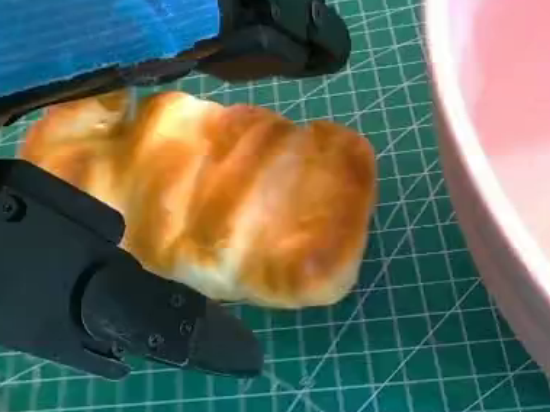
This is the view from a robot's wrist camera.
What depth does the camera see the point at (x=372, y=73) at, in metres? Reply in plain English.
The camera sees the point at (x=372, y=73) at a depth of 0.222 metres.

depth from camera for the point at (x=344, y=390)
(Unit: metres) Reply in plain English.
From the viewpoint of this photo, the point at (x=344, y=390) is 0.169 metres away.

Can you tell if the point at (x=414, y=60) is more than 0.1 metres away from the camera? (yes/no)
yes

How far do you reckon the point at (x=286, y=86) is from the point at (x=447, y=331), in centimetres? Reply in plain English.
The actual distance between the point at (x=286, y=86) and the point at (x=447, y=331) is close to 10.9 centimetres.

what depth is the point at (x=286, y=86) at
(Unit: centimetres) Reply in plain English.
The point at (x=286, y=86) appears at a camera distance of 22.4 centimetres.

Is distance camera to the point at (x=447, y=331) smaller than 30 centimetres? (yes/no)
yes

